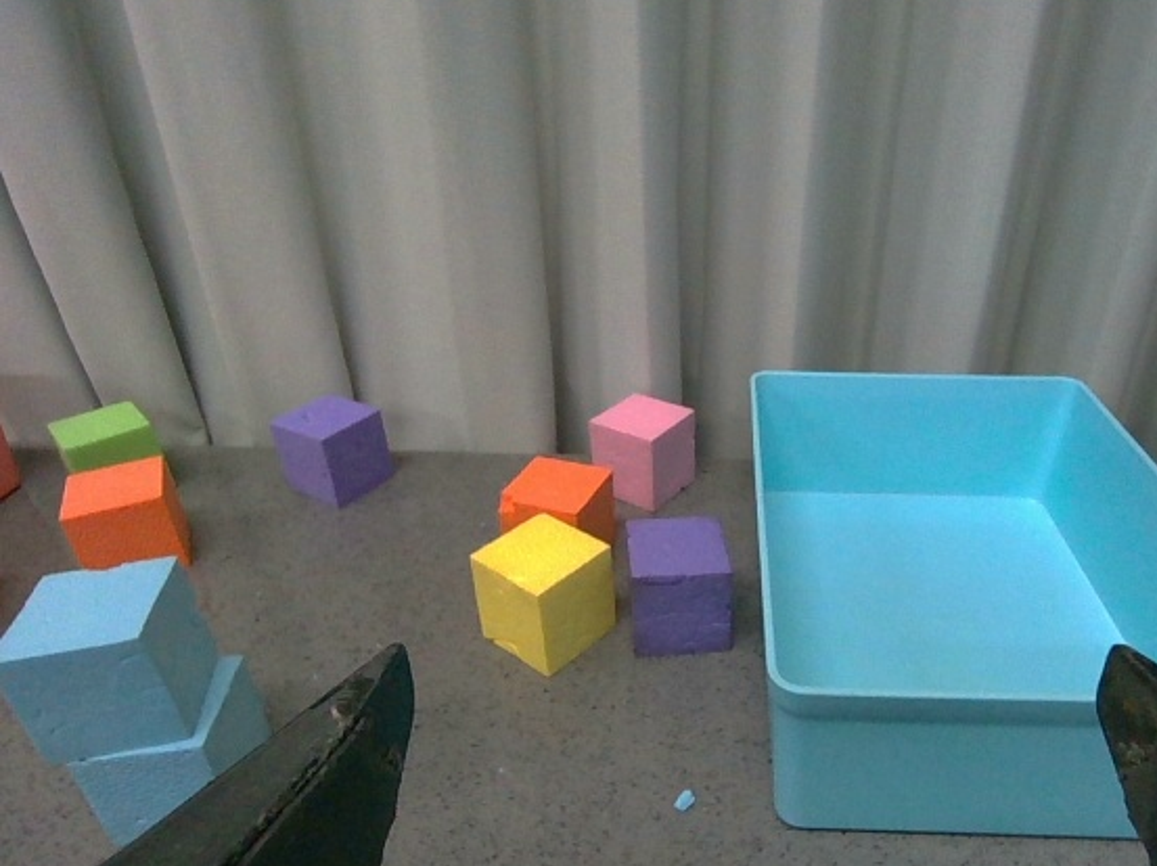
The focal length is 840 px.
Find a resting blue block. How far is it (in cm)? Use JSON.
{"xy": [109, 653], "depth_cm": 33.1}
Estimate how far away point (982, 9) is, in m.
0.559
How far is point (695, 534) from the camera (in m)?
0.501
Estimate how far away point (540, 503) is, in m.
0.532
